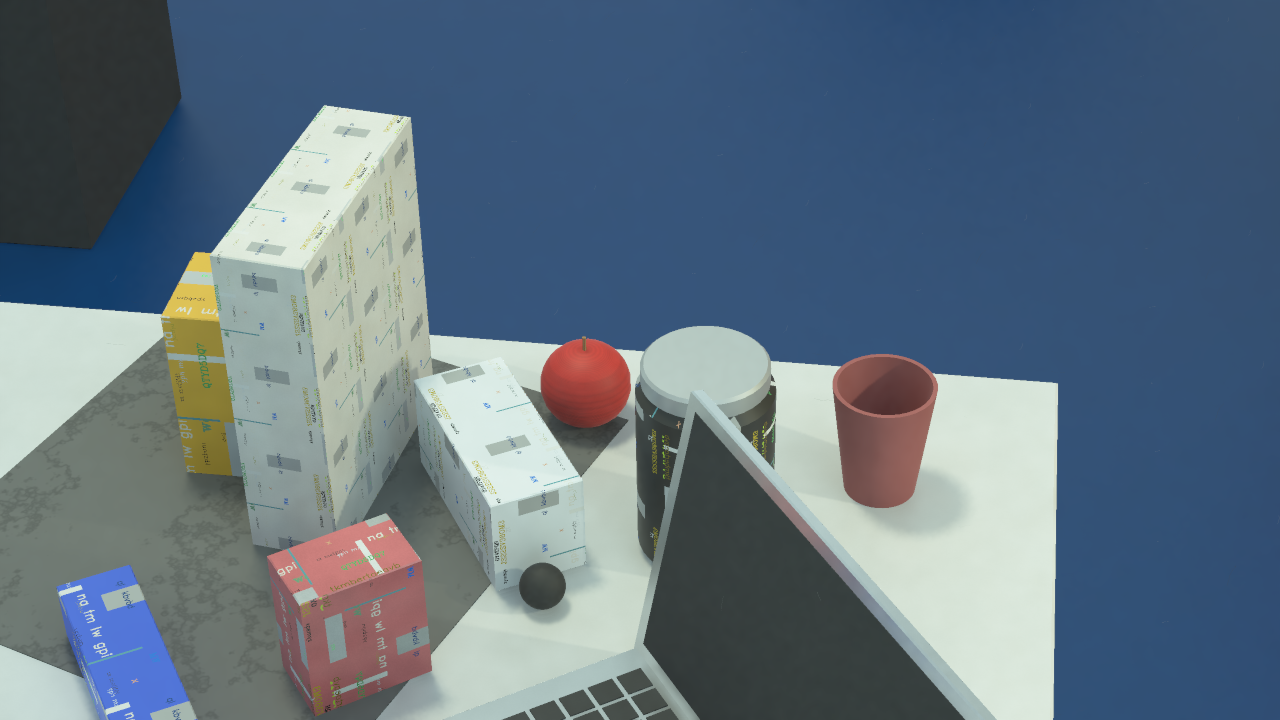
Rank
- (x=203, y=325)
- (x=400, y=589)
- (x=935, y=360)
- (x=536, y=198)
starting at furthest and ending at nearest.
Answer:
(x=536, y=198)
(x=935, y=360)
(x=203, y=325)
(x=400, y=589)

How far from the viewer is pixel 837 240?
2859 mm

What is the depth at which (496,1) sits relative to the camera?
132.22 inches

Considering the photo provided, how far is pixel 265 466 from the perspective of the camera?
147.3 centimetres

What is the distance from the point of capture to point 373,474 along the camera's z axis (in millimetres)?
1541

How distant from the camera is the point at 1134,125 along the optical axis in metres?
3.061

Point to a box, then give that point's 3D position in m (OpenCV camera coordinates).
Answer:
(500, 471), at (-0.086, 0.069, 1.463)

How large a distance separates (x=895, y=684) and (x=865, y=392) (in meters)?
0.390

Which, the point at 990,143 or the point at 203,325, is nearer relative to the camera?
the point at 203,325

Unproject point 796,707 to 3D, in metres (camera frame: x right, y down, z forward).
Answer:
(0.084, 0.186, 1.265)

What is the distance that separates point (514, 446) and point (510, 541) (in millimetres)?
62

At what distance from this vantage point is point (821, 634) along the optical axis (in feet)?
4.054

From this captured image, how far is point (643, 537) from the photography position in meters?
1.491

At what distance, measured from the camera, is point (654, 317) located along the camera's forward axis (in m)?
2.738

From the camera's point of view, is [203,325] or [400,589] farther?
[203,325]

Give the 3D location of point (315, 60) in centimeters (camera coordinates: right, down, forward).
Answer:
(-44.3, -40.9, 323.1)

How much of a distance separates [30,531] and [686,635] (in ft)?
1.498

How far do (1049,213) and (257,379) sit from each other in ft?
5.422
